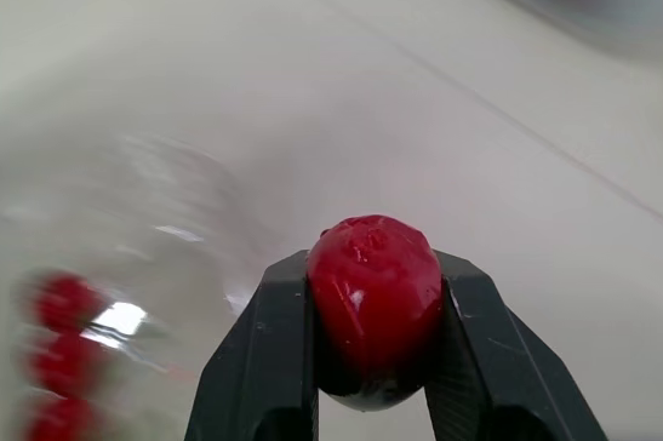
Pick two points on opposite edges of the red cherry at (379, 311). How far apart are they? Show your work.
Actual size: about 1.8 cm
Edges: (320, 317), (440, 305)
Apparent size = sqrt((440 - 320)^2 + (317 - 305)^2) = 121 px
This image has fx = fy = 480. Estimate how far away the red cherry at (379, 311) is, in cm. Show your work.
Distance = focal length * actual size / apparent size = 480 * 1.8 / 121 = 7.1 cm
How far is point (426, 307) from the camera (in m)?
0.070
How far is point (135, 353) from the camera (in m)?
0.247
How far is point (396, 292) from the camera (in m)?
0.069
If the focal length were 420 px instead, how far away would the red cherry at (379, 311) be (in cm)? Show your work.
Distance = focal length * actual size / apparent size = 420 * 1.8 / 121 = 6.2 cm
